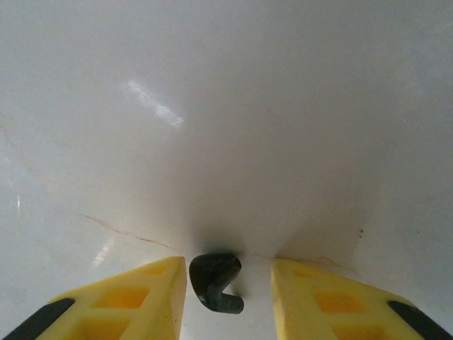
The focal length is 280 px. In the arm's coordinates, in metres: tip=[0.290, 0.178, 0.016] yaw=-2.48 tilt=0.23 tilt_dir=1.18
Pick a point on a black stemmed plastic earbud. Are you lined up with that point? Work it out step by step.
Black stemmed plastic earbud: at (213, 272)
Where the gripper would land: (229, 269)
Offset right in the picture ≈ -0.004 m
Offset up in the picture ≈ 0.006 m
Picture right, in the arm's axes = (cos(yaw), sin(yaw)) = (cos(-2.48), sin(-2.48)) = (-0.789, -0.614)
Picture up, in the arm's axes = (-sin(yaw), cos(yaw)) = (0.614, -0.789)
Move = offset right · picture right + offset up · picture up = -0.004 · (-0.789, -0.614) + 0.006 · (0.614, -0.789) = (0.007, -0.002) m
Target = tip + move = (0.290, 0.178) + (0.007, -0.002) = (0.297, 0.176) m
Distance to move = √(0.007² + (-0.002)²) = 0.007 m
Lined up (within 0.02 m)? 0.007 < 0.02, so yes
